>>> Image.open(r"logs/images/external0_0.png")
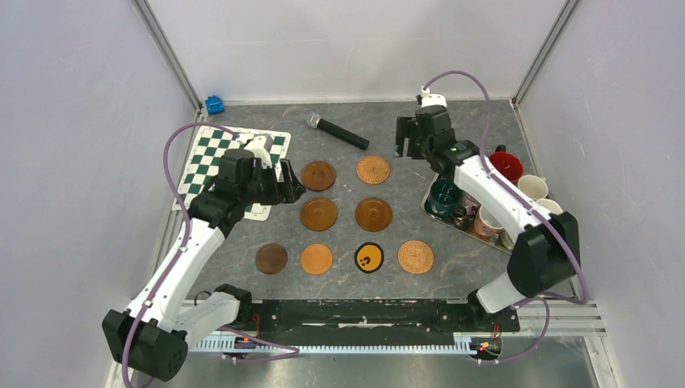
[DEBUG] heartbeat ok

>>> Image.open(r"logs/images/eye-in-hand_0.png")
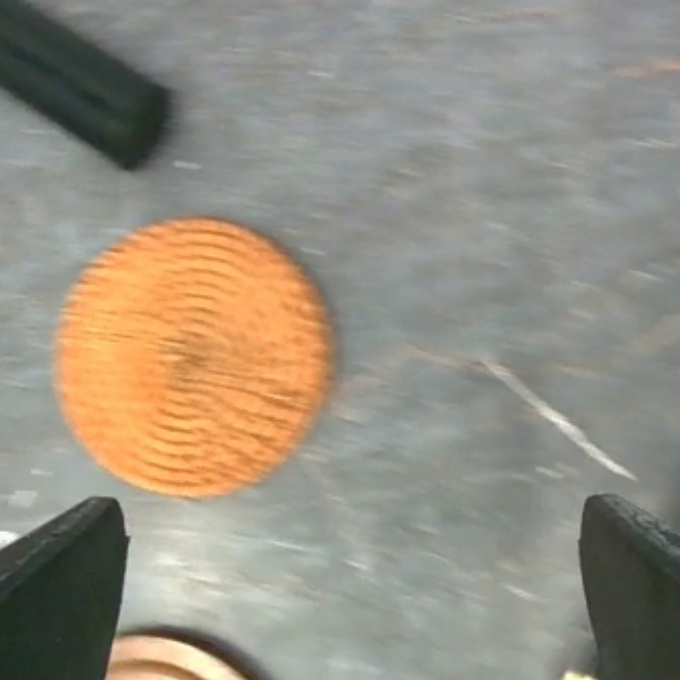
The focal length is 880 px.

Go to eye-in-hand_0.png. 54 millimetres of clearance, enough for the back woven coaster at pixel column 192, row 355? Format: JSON {"answer": false}
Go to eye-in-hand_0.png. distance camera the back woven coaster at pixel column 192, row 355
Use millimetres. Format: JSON {"answer_mm": 338}
